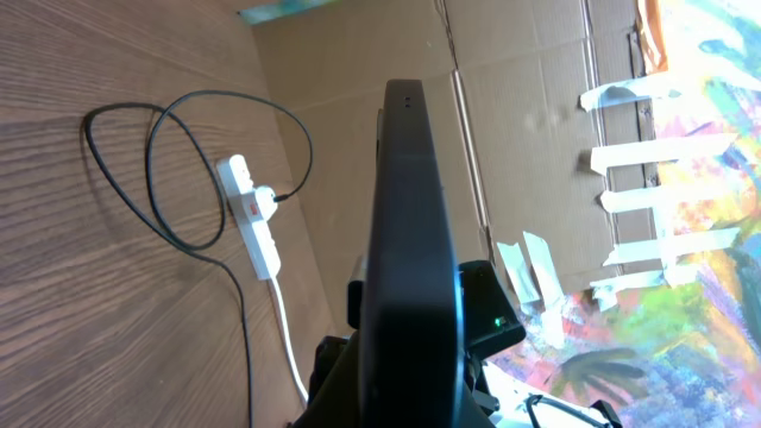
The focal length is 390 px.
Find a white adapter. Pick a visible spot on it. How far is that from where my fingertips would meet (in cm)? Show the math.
Where the fingertips would meet: at (377, 351), depth ≈ 9.5 cm
White adapter: at (252, 200), depth ≈ 58.6 cm
Ahead = object depth − fingertip depth = 58.6 − 9.5 = 49.1 cm
Right of the fingertips ≈ -19.5 cm
Down from the fingertips ≈ -5.6 cm
Straight-line distance = √(ahead² + right² + down²) = √(49.1² + (-19.5)² + (-5.6)²) = 53.1 cm
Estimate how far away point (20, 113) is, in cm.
29.6
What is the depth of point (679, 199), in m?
0.920
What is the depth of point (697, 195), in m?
0.915
